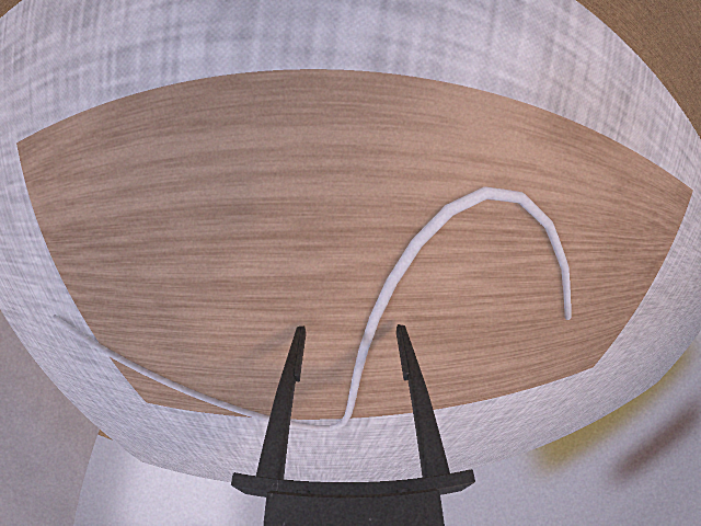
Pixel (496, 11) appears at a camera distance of 2.9 inches.
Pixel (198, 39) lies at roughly 2.9 inches from the camera.
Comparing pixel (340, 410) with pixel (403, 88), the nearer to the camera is pixel (403, 88).
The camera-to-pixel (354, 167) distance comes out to 4.4 inches.
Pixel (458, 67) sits 3.5 inches from the camera.
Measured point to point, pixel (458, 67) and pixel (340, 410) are 9.9 inches apart.
